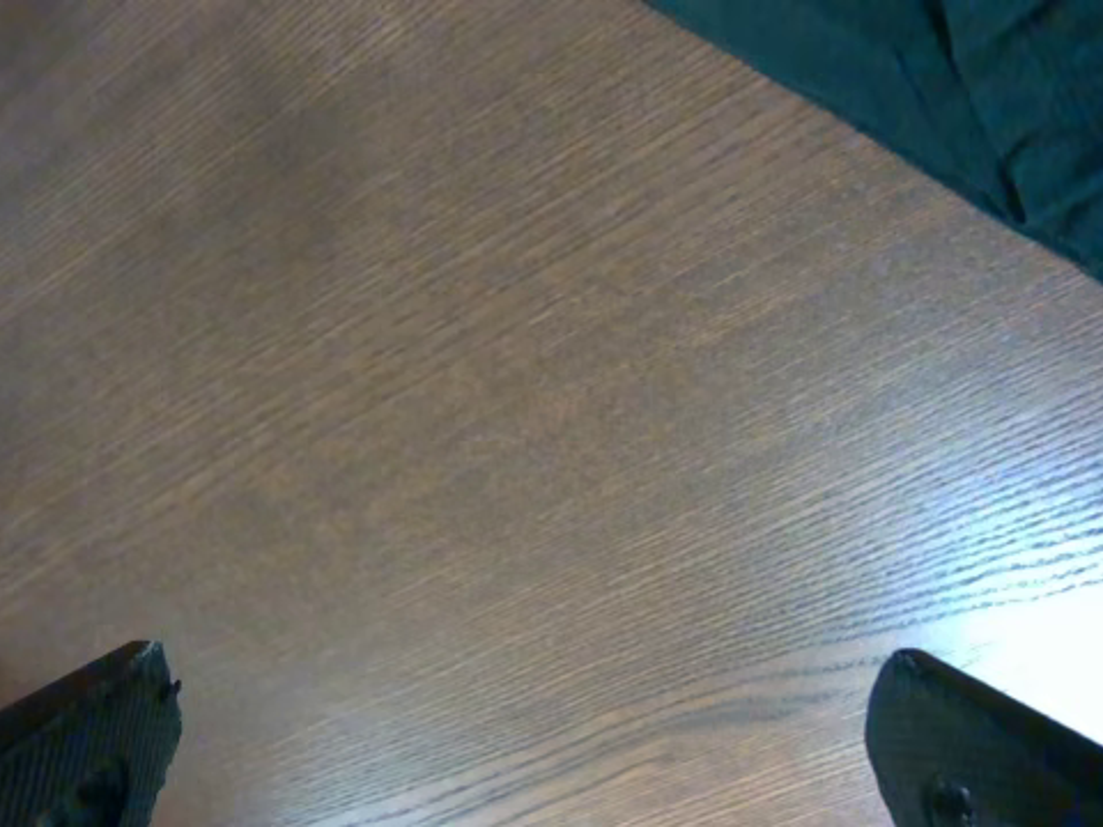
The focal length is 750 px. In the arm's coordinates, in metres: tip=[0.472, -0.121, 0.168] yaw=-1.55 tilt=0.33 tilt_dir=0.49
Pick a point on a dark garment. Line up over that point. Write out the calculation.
Dark garment: pixel (1071, 106)
Spot straight below the gripper: (600, 442)
Gap right in the picture ≈ 0.141 m
Gap up in the picture ≈ 0.109 m
Picture right, in the arm's axes = (cos(yaw), sin(yaw)) = (cos(-1.55), sin(-1.55)) = (0.021, -1.000)
Picture up, in the arm's axes = (-sin(yaw), cos(yaw)) = (1.000, 0.021)
Move = gap right * picture right + gap up * picture up = 0.141 * (0.021, -1.000) + 0.109 * (1.000, 0.021) = (0.112, -0.139) m
Goal = tip + move = (0.472, -0.121) + (0.112, -0.139) = (0.584, -0.260) m
Length of the move = sqrt(0.112^2 + (-0.139)^2) = 0.179 m
Lined up to begin with (within 0.02 m)? 0.179 >= 0.02, so no
